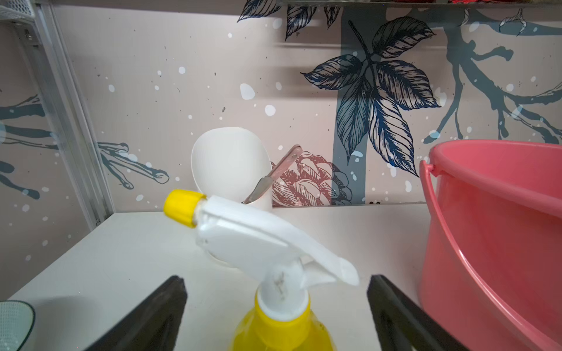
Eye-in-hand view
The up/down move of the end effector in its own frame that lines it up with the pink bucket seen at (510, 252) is 2.2 cm down.
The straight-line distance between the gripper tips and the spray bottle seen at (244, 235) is 3.0 cm.
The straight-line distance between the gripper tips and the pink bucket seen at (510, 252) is 16.9 cm.
